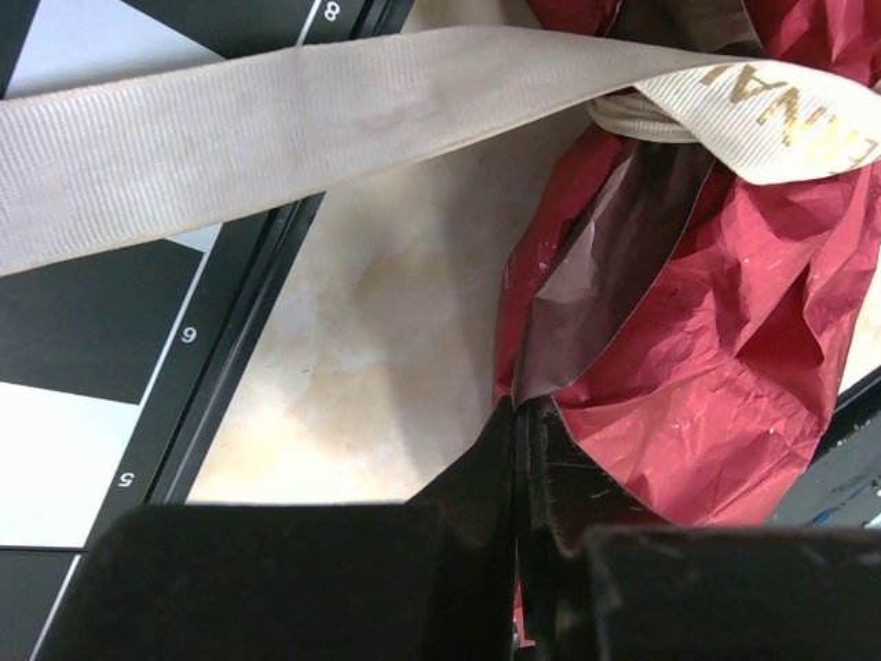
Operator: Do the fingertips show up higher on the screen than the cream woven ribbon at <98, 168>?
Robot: No.
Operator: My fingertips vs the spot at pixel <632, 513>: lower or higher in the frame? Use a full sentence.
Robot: In the frame, the fingertips appear higher than the spot at pixel <632, 513>.
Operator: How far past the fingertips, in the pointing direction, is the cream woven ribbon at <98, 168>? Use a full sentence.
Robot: Counting only the direction the gripper points, the cream woven ribbon at <98, 168> is ahead of the jaw tips by 0.6 cm.
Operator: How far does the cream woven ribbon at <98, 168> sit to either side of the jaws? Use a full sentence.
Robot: Measured sideways from the fingers, the position of the cream woven ribbon at <98, 168> is 7.4 cm to the left.
